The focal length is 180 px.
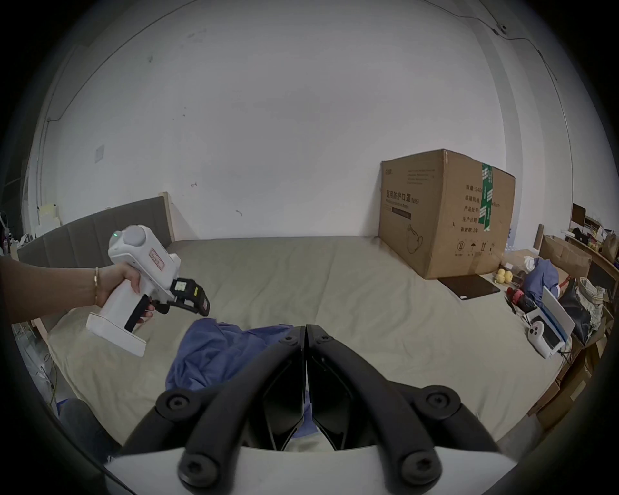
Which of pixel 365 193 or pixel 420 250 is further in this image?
pixel 365 193

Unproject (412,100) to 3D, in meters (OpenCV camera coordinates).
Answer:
(0.670, -0.962, 0.812)

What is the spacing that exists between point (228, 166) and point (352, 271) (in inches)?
38.15

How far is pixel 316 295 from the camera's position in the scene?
548mm

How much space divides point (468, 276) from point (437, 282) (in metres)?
0.204

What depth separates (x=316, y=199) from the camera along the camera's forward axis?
109.3 cm

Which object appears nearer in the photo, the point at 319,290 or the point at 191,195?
the point at 319,290

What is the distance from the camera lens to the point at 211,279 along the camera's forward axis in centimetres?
62.7

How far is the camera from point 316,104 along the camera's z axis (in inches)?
34.64

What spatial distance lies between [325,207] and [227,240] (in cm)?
66.0

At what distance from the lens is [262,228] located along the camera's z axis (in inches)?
45.47

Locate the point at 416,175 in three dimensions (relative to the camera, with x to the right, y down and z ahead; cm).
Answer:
(45.4, -31.1, 66.1)

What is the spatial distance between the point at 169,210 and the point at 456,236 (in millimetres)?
1711

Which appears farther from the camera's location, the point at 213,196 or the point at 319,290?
the point at 213,196

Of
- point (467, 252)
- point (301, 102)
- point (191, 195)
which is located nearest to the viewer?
point (467, 252)

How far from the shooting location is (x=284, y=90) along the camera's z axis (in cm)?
84.3

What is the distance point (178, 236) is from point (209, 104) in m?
0.983

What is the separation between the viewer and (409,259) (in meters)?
0.746

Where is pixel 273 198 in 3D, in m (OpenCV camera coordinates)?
(-0.225, -0.303, 1.092)

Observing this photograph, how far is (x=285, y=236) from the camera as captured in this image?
3.831ft

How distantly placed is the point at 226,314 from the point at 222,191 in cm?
89.8

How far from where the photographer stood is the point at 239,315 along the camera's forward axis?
1.499ft

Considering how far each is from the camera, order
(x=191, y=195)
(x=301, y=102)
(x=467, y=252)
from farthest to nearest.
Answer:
(x=191, y=195), (x=301, y=102), (x=467, y=252)
